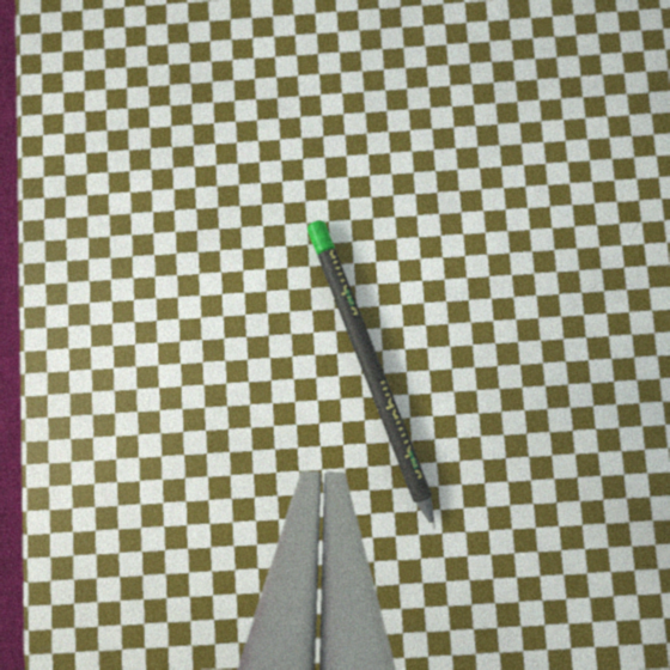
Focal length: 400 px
Query: What is the up/down distance the TCP must travel in the tool frame to align with the surface at (78, 171)? Tell me briefly.
Result: 69 mm up in the tool frame.
Query: does the gripper need to shift left to line up with the pen
Result: Nope
Query: pointing line of jaws within 40 mm of the surface at (213, 393)
Result: Nope
